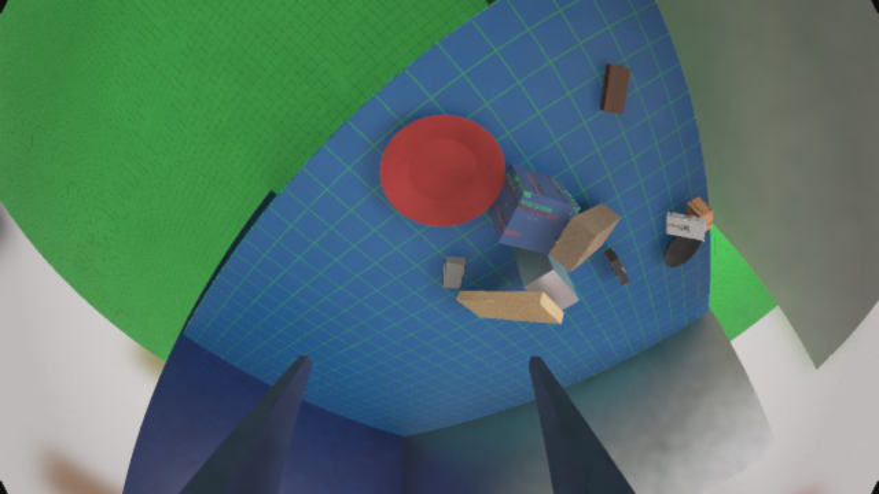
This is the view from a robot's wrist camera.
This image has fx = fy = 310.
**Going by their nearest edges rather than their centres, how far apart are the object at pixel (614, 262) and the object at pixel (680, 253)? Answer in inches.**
Approx. 3 inches

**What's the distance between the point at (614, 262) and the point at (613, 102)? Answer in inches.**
Approx. 11 inches

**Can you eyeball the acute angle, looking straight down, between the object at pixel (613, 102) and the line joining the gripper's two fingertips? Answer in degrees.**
Approx. 90 deg

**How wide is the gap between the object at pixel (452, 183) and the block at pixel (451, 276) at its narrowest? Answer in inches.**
Approx. 3 inches

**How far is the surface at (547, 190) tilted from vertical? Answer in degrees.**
Approx. 0 deg

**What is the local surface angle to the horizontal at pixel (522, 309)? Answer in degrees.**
Approx. 33 deg

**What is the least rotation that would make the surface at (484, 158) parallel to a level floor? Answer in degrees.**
Approx. 23 deg

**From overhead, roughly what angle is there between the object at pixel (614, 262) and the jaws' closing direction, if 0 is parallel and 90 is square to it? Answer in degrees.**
Approx. 49 deg

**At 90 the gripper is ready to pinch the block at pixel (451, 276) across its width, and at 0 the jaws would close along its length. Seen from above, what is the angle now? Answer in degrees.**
Approx. 82 deg

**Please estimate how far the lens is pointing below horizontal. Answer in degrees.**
Approx. 50 deg

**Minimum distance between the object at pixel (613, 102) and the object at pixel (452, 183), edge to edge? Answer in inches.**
Approx. 6 inches

